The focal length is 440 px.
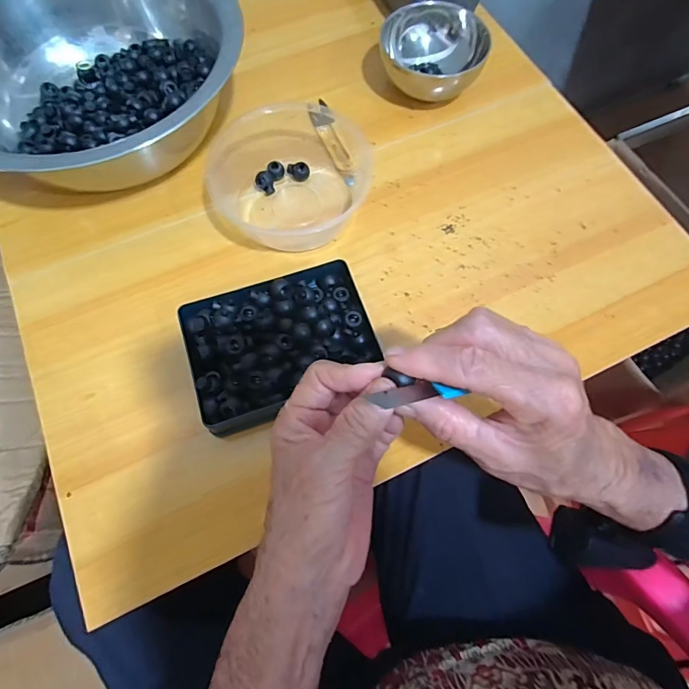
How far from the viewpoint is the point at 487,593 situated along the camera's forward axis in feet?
1.282

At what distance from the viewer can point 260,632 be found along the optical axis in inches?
8.82

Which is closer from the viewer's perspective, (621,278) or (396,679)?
(396,679)

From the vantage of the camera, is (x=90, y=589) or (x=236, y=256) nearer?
(x=90, y=589)

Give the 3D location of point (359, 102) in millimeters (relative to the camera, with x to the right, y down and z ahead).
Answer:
(16, -270, 488)

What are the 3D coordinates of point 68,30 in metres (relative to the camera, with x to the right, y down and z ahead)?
(-0.268, -0.305, 0.425)

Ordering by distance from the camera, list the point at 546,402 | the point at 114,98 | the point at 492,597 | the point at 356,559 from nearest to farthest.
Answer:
the point at 546,402, the point at 356,559, the point at 492,597, the point at 114,98

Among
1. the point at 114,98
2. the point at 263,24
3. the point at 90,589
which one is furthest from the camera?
the point at 263,24

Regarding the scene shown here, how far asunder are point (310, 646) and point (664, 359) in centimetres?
83.2

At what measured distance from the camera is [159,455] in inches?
13.47

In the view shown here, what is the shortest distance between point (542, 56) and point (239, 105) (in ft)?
2.210

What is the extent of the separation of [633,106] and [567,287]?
49.63 inches

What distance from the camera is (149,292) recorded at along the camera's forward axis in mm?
402

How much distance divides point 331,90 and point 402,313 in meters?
0.283

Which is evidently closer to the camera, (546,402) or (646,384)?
(546,402)

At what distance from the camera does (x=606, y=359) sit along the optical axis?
0.376 meters

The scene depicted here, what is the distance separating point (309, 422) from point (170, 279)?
0.228m

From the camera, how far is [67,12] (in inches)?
16.43

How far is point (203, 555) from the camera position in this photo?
30.3 cm

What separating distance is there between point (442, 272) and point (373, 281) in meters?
0.065

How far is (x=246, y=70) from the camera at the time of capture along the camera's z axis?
0.493 meters

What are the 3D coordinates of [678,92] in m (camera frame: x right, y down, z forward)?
(0.925, -0.701, 1.220)

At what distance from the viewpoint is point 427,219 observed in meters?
0.429
